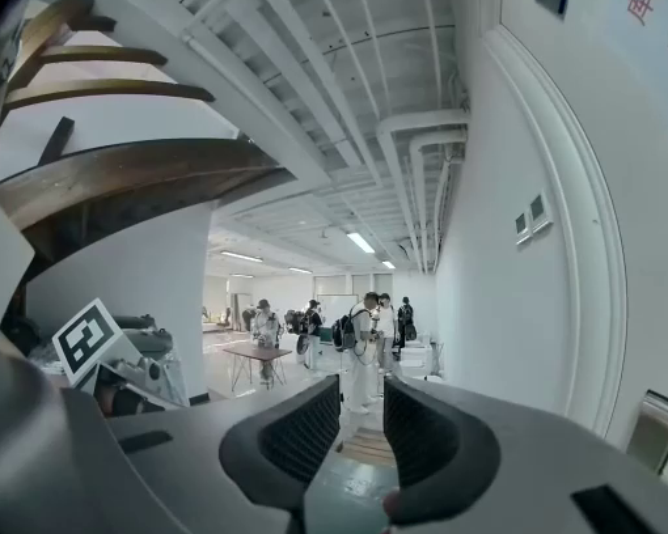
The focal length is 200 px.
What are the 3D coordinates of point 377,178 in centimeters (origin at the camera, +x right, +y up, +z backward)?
(34.6, 73.2, -153.0)

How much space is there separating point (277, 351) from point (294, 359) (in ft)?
4.631

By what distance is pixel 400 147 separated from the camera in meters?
1.202

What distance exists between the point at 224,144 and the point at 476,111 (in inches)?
54.16

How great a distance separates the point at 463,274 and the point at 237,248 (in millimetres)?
4072

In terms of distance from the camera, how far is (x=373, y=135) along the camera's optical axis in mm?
1441

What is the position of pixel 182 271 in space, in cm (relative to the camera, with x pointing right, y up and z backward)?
(-169.5, -2.8, -197.5)

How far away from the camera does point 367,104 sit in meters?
1.158

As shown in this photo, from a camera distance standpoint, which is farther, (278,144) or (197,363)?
(197,363)

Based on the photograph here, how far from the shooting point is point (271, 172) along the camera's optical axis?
1.883 m

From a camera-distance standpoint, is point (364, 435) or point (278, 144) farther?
point (364, 435)

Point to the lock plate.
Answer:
(655, 431)

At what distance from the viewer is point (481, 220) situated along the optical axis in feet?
2.878

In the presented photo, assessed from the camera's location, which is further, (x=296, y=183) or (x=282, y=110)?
(x=296, y=183)

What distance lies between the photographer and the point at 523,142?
34.9 cm

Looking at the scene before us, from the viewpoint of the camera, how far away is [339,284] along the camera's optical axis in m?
4.537

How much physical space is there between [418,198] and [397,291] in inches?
128.99

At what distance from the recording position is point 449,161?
3.623 ft
